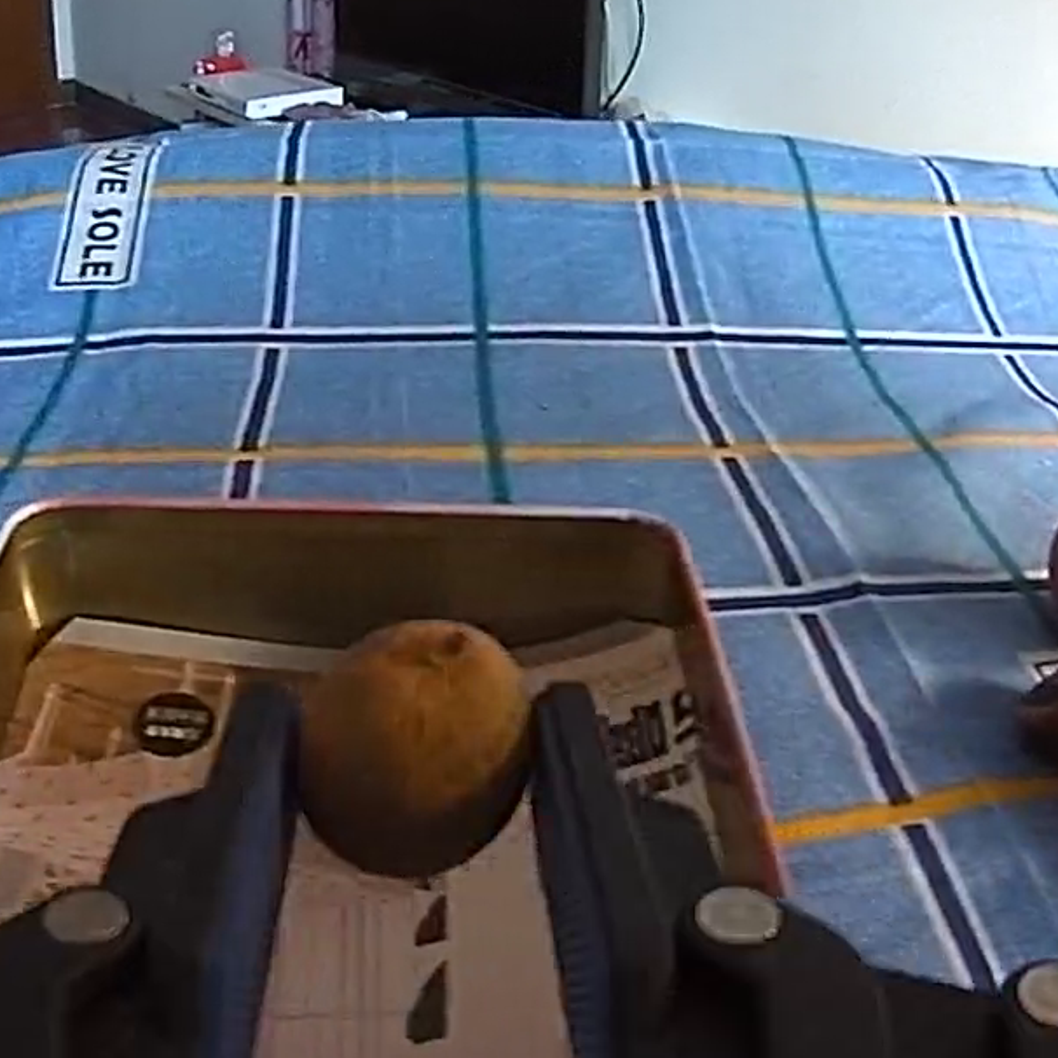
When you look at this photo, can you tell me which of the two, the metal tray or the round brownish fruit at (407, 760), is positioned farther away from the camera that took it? the metal tray
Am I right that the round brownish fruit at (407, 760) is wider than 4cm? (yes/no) no
